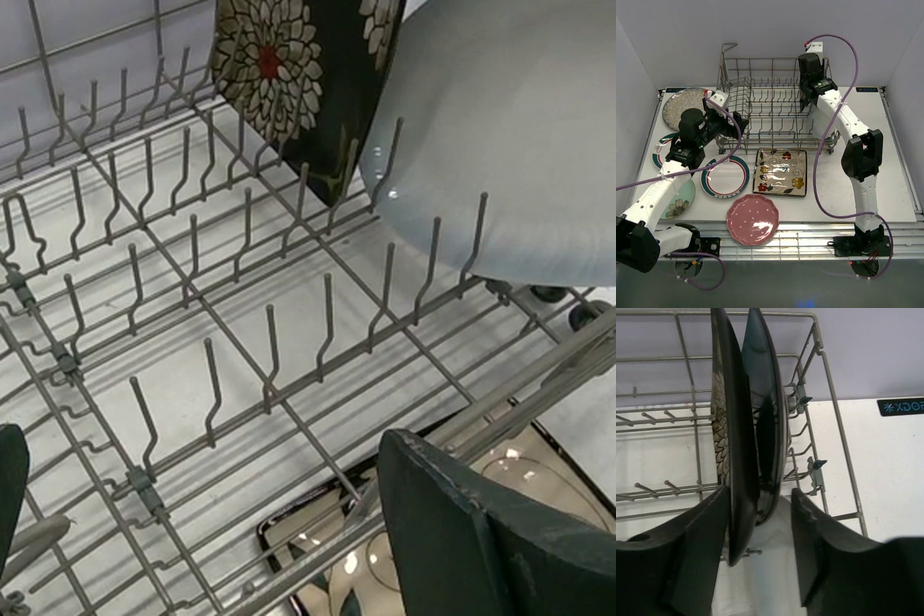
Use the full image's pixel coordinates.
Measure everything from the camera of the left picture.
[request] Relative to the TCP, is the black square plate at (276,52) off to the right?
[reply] Yes
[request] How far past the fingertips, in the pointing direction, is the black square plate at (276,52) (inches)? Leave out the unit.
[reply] 16.6
